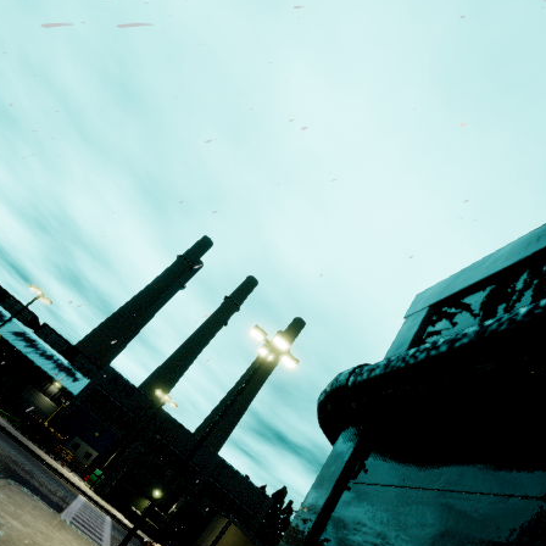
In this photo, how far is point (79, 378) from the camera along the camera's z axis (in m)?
47.5

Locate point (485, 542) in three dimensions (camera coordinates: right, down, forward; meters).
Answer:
(2.40, 3.06, 4.05)

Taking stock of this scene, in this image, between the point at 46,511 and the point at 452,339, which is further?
the point at 46,511

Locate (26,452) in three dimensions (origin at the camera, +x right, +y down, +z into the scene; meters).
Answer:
(-17.60, 12.99, 26.60)

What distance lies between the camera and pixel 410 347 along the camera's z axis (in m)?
9.23

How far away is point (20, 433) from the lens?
34.0 meters

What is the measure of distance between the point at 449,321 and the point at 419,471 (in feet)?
13.2

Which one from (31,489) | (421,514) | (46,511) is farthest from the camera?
(31,489)

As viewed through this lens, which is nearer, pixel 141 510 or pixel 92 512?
pixel 92 512

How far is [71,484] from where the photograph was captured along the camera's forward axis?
2744 cm

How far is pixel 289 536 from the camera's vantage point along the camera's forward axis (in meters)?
7.05

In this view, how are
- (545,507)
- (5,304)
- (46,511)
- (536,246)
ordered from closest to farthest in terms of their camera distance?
(545,507), (536,246), (46,511), (5,304)

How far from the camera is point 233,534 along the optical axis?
1682cm

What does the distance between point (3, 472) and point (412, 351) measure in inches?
738

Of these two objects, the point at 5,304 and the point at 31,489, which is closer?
the point at 31,489

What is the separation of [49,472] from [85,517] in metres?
7.77

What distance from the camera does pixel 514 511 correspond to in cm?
407

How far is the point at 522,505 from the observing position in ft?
13.3

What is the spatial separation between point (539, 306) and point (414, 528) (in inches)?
133

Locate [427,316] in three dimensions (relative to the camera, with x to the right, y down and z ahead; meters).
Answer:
(3.94, 1.18, 9.85)

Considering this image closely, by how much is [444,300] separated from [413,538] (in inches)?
238

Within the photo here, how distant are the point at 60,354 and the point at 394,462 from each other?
55031 mm

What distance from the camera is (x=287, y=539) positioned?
7.05m
